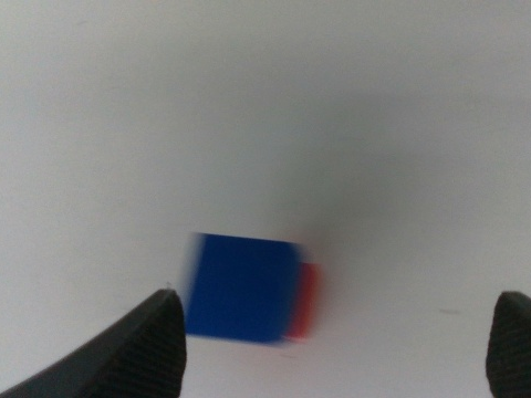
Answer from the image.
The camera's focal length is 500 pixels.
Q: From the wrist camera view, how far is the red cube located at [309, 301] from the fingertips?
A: The distance from the fingertips to the red cube located at [309, 301] is 26.5 cm.
